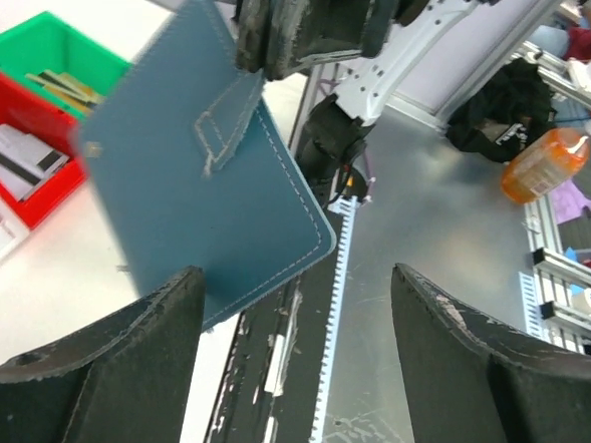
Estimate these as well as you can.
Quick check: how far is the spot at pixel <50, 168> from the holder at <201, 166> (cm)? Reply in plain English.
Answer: Around 43.7 centimetres, point to point.
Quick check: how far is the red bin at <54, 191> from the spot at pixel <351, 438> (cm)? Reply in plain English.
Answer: Around 44.4 centimetres, point to point.
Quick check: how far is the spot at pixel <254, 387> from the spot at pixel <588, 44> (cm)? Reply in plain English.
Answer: Around 158.1 centimetres, point to point.
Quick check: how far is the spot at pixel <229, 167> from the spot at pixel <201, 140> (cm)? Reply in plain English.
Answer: Around 1.6 centimetres, point to point.
